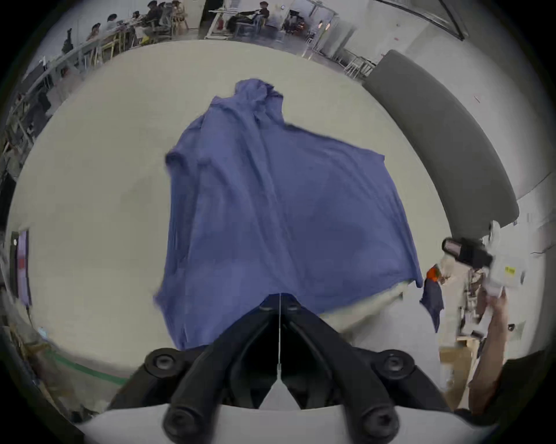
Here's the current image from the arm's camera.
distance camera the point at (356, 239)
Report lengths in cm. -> 30.3 cm
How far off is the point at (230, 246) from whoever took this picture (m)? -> 0.223 m
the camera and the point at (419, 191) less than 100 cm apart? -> yes
